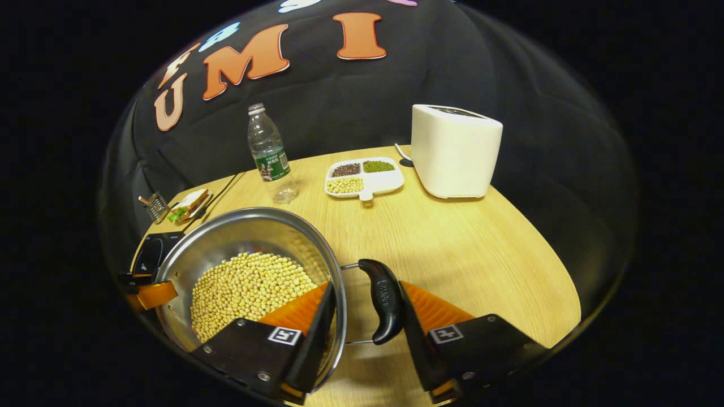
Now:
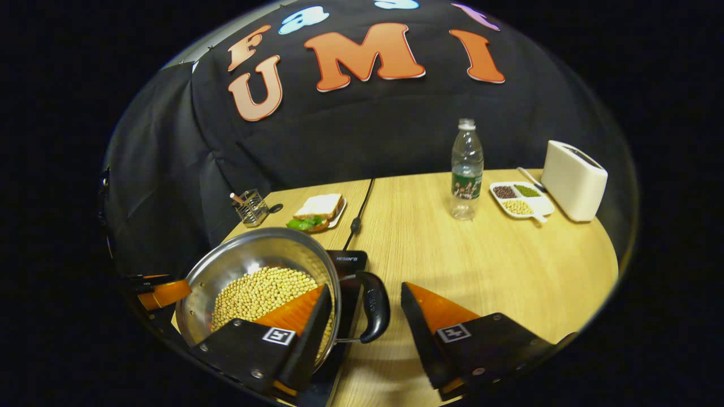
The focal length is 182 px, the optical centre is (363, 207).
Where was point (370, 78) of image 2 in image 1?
[242, 81]
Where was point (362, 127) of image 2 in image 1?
[235, 125]
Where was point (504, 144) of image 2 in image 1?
[384, 122]
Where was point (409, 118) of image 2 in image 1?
[272, 110]
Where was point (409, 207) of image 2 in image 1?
[244, 194]
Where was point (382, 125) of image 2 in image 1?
hidden
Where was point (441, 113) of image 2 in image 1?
[304, 99]
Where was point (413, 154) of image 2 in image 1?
hidden
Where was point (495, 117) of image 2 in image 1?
[370, 94]
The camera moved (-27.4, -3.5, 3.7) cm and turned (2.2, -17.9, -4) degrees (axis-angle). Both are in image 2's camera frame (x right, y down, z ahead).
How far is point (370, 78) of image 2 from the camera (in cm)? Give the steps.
Same point in image 1: (242, 81)
Lens distortion: too large to triangulate
Depth: about 44.5 cm
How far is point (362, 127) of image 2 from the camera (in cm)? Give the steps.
Same point in image 1: (235, 125)
Lens distortion: too large to triangulate
Depth: about 57.1 cm
